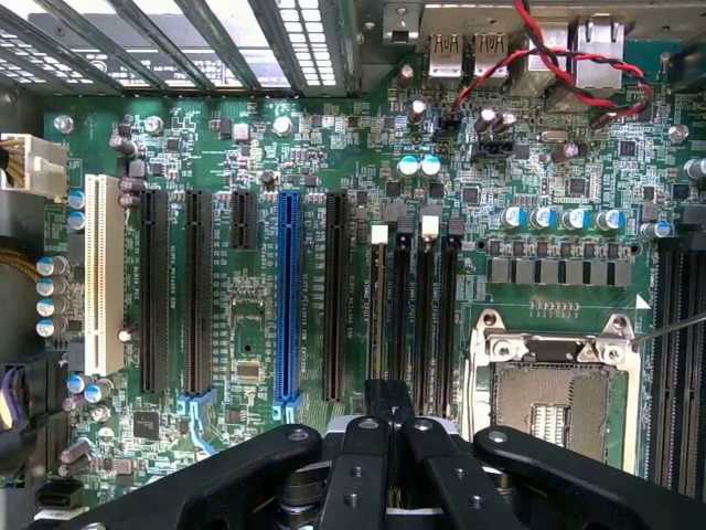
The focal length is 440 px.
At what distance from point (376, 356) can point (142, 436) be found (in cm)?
11.5

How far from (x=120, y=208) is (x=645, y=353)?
240mm

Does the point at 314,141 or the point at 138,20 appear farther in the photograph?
the point at 314,141

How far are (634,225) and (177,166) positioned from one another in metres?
0.20

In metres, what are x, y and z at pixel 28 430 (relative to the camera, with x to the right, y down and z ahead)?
(-0.115, 0.057, 0.152)

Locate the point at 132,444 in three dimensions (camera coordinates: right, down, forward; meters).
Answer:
(-0.102, 0.081, 0.200)

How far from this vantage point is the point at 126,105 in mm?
194

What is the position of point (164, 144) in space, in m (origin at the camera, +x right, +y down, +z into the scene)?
(-0.084, -0.057, 0.194)

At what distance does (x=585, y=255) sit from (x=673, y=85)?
81 millimetres

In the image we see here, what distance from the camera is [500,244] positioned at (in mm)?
189

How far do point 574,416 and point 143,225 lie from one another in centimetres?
20.5

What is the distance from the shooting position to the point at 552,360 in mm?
190

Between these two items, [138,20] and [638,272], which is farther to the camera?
[638,272]

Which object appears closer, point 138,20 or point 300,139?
point 138,20

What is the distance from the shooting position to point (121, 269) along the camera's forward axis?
0.636 ft

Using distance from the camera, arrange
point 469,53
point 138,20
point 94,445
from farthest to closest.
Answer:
point 94,445 > point 469,53 > point 138,20

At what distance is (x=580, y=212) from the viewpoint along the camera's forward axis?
180mm

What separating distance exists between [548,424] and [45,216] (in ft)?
0.80

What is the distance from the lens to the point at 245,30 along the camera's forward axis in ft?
0.45

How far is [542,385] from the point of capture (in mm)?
189

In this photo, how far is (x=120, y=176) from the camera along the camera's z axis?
194 mm

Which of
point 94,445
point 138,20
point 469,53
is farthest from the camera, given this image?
point 94,445

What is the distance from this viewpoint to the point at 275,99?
192 mm
